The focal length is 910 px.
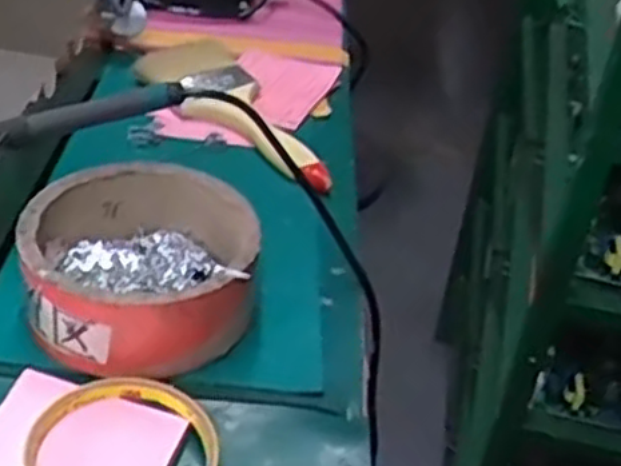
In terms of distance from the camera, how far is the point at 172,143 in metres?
0.630

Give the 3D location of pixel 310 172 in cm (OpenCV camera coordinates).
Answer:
(0.0, -4.0, 59.6)

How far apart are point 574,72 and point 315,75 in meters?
0.348

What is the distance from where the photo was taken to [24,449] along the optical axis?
39.4 centimetres

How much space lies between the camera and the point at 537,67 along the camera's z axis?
94.7 cm

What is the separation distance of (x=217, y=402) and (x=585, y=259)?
373 mm

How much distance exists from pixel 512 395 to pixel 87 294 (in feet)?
1.396

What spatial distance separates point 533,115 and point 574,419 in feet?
0.992

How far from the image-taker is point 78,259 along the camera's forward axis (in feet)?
1.612

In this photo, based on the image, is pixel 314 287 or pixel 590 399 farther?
pixel 590 399

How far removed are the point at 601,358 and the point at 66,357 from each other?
0.552 m

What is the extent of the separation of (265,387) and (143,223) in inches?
5.22

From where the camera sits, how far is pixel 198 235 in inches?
20.79

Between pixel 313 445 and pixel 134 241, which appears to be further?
pixel 134 241

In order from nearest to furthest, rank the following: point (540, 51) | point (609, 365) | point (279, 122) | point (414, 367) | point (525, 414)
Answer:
point (279, 122), point (525, 414), point (609, 365), point (540, 51), point (414, 367)

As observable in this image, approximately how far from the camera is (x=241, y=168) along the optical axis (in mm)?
621

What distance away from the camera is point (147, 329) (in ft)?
1.394

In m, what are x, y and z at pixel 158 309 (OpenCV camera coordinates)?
(-0.071, 0.035, 0.420)

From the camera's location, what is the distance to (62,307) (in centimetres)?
42.7

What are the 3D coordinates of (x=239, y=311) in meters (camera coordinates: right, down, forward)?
(-0.036, 0.040, 0.458)

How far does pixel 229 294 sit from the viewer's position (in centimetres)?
44.1

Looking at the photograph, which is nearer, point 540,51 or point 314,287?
point 314,287

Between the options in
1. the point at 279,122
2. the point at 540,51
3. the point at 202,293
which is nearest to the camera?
the point at 202,293
